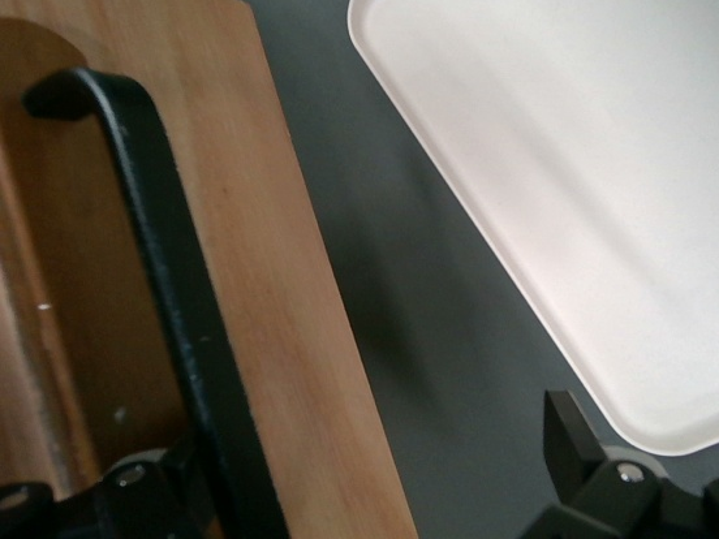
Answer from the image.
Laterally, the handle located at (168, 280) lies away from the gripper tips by 0.046m left.
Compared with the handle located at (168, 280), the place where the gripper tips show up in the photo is lower.
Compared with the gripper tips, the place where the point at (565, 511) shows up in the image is lower.
